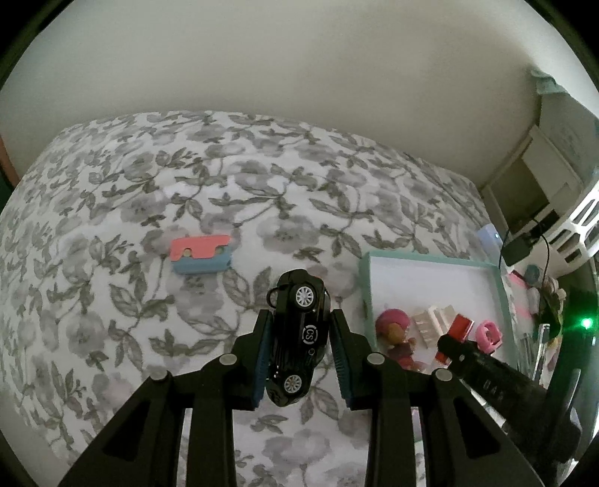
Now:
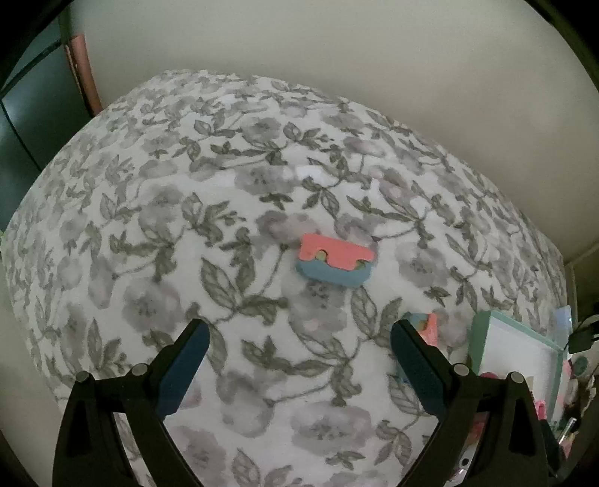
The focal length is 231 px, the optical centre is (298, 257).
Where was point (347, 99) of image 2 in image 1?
[211, 111]
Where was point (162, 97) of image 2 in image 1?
[62, 157]
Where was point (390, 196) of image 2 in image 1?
[247, 184]
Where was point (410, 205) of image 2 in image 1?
[268, 186]
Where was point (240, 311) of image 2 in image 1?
[142, 316]
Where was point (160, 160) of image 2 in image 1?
[68, 217]
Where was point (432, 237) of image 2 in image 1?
[293, 206]
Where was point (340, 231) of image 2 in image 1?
[205, 229]
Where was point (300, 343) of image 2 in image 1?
[190, 328]
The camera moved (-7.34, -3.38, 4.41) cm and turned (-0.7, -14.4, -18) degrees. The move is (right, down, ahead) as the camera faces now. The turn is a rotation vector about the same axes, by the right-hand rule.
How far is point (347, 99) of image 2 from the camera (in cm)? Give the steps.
Same point in image 1: (211, 111)
Lens distortion: too large to triangulate
Depth ≈ 36.8 cm
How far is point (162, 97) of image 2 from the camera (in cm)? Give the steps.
Same point in image 1: (62, 157)
Lens distortion: too large to triangulate
Depth ≈ 34.8 cm
